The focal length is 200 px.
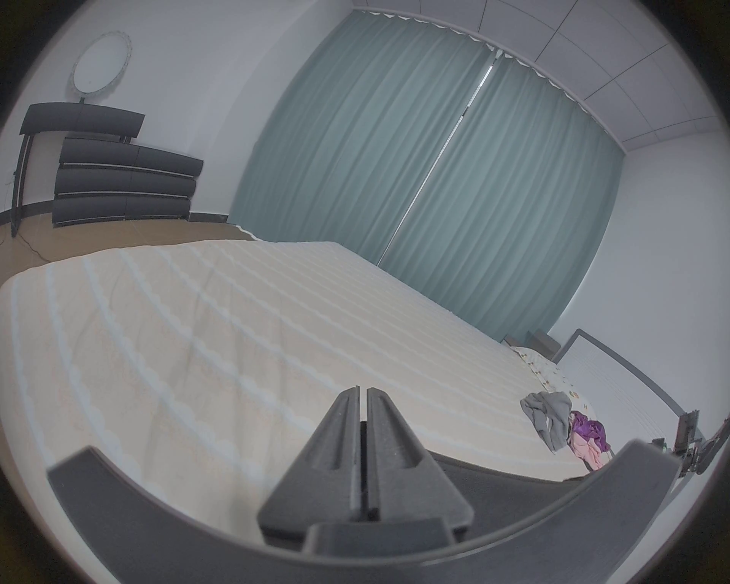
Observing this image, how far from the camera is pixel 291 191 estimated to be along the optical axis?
5.129 feet

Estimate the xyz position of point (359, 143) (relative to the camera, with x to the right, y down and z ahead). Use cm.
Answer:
(-4.1, -120.0, 135.9)

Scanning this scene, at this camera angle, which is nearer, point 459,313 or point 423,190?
point 423,190

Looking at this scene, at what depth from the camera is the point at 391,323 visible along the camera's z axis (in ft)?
1.875

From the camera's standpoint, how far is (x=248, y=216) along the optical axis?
5.600 ft

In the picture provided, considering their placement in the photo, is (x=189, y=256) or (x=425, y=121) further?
(x=425, y=121)

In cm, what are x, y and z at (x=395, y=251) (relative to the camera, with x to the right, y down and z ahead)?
(24.3, -32.0, 151.9)

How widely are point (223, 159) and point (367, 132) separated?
1314mm

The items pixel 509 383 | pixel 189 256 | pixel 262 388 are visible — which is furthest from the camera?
pixel 509 383

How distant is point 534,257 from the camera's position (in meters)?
1.305

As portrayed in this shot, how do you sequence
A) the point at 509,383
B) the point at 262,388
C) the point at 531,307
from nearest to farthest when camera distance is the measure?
the point at 262,388 < the point at 509,383 < the point at 531,307

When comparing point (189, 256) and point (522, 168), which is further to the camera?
point (522, 168)

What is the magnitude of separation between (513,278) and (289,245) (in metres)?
1.658

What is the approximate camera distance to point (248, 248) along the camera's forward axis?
0.522 m

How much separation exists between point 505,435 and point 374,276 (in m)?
0.837

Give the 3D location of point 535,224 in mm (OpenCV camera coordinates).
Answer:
(1378, -548, 1235)

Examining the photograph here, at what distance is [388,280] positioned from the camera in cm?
108.9

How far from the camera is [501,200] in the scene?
1263mm

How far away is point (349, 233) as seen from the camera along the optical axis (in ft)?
5.084

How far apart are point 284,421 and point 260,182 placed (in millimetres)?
2063

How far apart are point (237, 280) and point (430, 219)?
140.8cm

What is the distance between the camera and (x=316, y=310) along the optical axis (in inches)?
16.79

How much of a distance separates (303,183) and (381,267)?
0.997 m
